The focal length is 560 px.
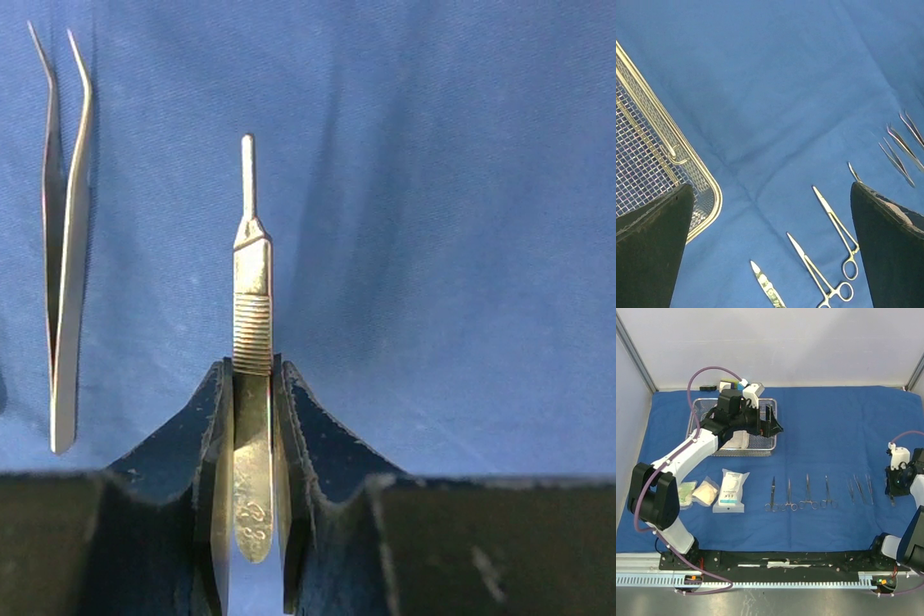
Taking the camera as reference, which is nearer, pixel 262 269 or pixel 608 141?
pixel 262 269

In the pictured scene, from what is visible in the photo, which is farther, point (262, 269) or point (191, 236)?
point (191, 236)

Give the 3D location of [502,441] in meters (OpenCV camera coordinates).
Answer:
(0.063, 0.043, 0.186)

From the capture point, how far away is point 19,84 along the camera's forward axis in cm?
13.3

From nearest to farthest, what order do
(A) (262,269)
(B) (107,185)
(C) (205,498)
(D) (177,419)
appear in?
(C) (205,498) < (D) (177,419) < (A) (262,269) < (B) (107,185)

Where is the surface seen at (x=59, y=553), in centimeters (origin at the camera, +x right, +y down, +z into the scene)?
(-1.4, 1.4, 3.0)

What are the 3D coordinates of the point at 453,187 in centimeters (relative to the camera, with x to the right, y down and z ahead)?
(3.8, -3.2, 15.2)

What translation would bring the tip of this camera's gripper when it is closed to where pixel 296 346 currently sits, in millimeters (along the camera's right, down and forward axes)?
(11, -6, 19)

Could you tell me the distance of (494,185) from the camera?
5.99 inches

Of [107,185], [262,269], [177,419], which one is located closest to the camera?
[177,419]

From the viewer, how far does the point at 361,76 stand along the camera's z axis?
13.9 cm

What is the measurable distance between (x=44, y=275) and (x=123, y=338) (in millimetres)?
29

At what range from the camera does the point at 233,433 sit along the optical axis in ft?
0.413

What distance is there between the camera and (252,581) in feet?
0.662

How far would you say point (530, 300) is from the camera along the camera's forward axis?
16.7 cm

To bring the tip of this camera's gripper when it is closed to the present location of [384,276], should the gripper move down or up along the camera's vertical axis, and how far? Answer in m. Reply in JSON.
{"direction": "up", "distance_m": 0.026}

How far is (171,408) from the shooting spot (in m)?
0.174

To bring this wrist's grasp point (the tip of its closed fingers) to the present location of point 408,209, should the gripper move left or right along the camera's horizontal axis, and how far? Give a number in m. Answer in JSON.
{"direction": "right", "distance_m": 0.042}

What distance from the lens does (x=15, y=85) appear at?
13.3cm

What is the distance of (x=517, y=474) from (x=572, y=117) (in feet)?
0.374

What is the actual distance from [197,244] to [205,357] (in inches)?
1.40

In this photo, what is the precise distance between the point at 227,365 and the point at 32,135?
0.079m

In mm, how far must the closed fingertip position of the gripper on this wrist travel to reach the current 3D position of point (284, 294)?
25

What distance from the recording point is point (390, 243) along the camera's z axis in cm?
15.7

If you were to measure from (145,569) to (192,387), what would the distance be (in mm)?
126

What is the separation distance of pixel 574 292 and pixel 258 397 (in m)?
0.099
